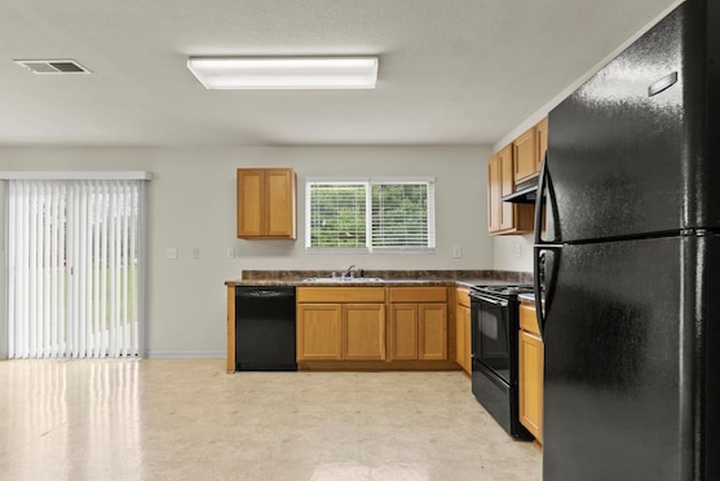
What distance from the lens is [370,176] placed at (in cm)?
541

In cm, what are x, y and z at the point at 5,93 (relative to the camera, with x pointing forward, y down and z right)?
(359, -114, -276)

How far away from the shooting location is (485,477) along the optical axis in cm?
240

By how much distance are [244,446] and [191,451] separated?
30 cm

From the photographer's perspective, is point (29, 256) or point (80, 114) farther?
point (29, 256)

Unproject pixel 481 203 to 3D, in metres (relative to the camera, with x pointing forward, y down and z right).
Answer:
(5.43, -0.42, 1.39)

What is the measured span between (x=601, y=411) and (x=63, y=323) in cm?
565

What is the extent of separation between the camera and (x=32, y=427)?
3039 millimetres

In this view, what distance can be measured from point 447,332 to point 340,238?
1633 mm

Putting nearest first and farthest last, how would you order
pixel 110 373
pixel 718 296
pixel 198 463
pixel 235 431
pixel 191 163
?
1. pixel 718 296
2. pixel 198 463
3. pixel 235 431
4. pixel 110 373
5. pixel 191 163

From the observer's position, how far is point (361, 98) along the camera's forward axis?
379cm

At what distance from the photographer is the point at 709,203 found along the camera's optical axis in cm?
99

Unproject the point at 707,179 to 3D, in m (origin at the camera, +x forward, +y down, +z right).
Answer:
(0.99, -0.13, 0.72)

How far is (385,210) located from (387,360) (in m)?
1.74

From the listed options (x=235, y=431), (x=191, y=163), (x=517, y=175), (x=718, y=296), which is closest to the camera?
(x=718, y=296)

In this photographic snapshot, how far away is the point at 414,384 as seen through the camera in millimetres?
4200

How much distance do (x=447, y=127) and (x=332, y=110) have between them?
125 centimetres

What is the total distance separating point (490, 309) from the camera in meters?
3.38

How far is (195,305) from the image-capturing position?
5291 mm

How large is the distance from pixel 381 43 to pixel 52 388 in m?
3.91

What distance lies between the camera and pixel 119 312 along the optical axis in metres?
5.22

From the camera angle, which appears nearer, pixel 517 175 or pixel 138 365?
pixel 517 175

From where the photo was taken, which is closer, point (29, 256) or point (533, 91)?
point (533, 91)
